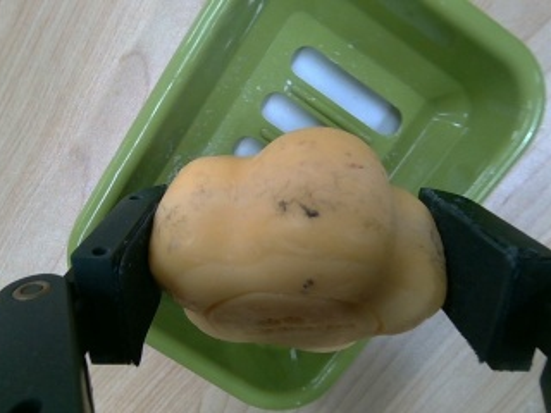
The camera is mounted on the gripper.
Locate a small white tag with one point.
This image doesn't seem to have a small white tag in it.
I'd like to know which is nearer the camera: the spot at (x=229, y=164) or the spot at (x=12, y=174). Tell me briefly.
The spot at (x=229, y=164).
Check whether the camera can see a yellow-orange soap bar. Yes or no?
yes
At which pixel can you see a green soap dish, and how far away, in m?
(x=493, y=78), 0.101 metres
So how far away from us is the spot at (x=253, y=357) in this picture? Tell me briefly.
About 0.119 metres.
